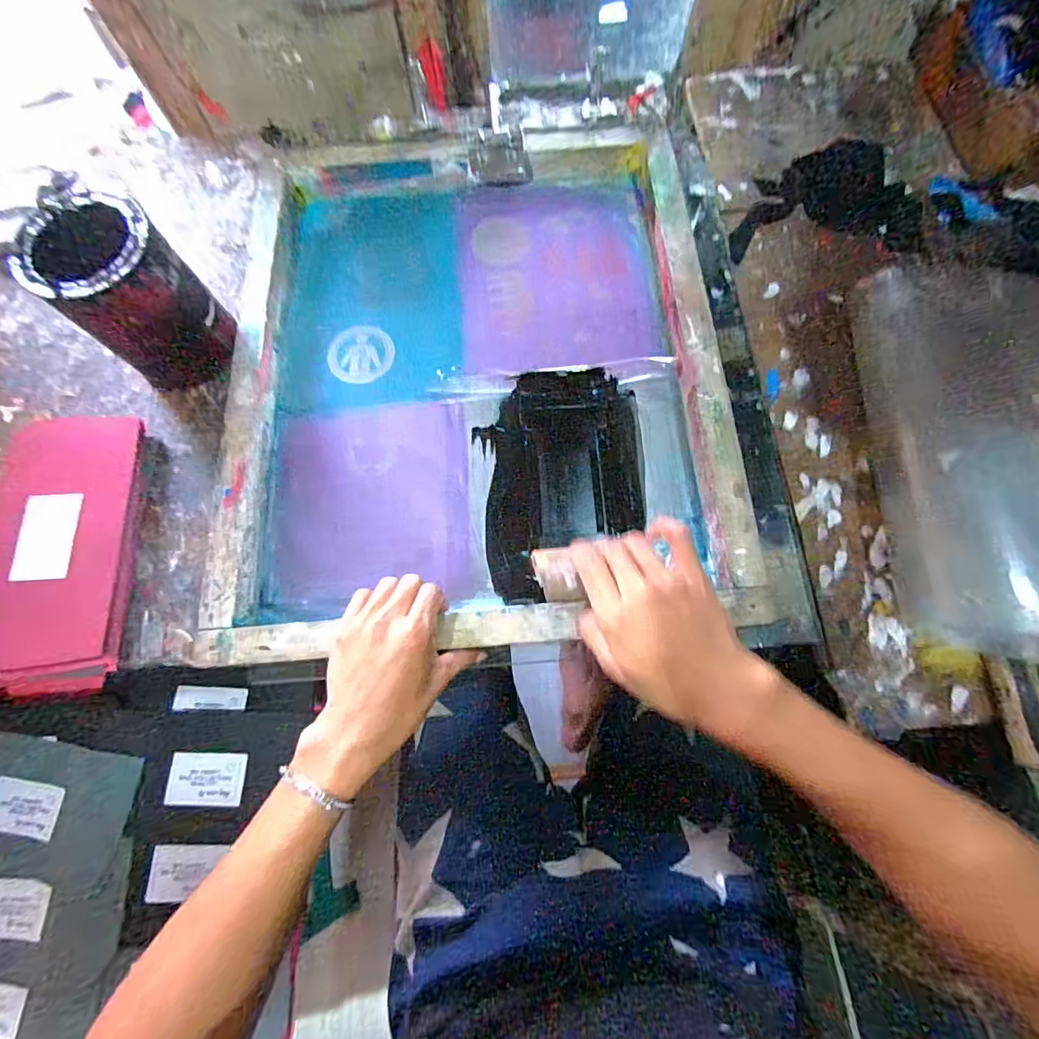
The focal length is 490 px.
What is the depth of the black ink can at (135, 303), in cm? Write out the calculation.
Opposite edges: (32, 208), (231, 361)
Actual size ≈ 23.5 cm
Size in the image = √((231 - 32)² + (361 - 208)²) = 251 px
Depth = focal length · actual size / size in the image = 490 · 23.5 / 251 = 45.9 cm
